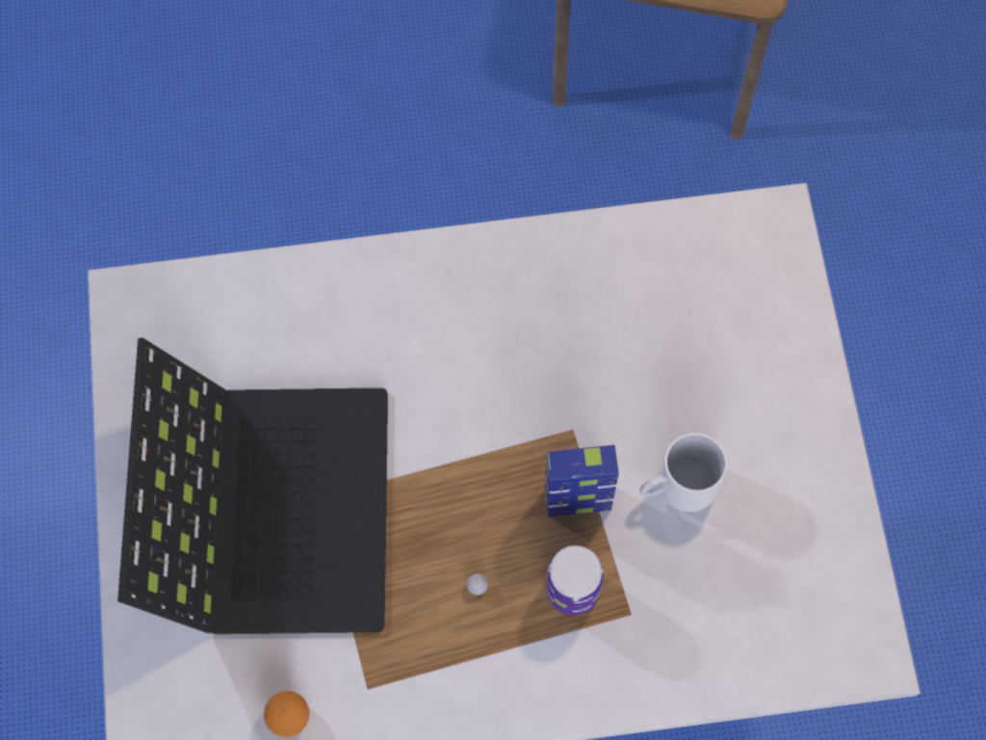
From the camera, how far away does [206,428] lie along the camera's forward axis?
2.20 m

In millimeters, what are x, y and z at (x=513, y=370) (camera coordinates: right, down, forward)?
(30, 1, 2285)

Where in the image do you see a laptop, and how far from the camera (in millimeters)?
[254,504], 2205 millimeters

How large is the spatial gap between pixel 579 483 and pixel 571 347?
295 mm

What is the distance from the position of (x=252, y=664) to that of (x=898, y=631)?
2.893 feet

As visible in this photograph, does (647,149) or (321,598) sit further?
(647,149)

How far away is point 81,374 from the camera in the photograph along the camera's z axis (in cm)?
312.2

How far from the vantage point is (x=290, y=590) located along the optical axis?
2.16 meters

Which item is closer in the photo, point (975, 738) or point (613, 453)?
point (613, 453)

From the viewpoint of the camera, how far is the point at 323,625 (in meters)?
2.14

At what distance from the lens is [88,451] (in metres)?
3.06

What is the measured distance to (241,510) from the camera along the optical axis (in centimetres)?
220.2

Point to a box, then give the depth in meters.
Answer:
(581, 480), 2.053 meters

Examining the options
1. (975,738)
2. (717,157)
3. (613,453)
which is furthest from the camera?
(717,157)

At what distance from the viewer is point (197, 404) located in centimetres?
218.8

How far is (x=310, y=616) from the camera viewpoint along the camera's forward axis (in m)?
2.15

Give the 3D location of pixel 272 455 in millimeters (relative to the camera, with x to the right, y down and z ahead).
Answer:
(-313, 121, 2231)

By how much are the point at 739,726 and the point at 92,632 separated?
1211mm

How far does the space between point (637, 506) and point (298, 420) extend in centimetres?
49.9
